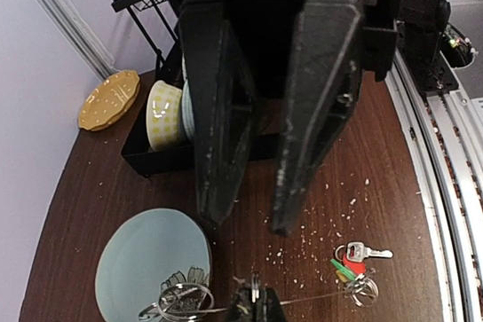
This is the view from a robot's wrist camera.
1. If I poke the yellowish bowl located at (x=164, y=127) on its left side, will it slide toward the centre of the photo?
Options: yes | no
yes
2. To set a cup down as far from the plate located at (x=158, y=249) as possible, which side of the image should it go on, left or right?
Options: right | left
right
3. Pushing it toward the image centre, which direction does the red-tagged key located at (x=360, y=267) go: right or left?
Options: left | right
left
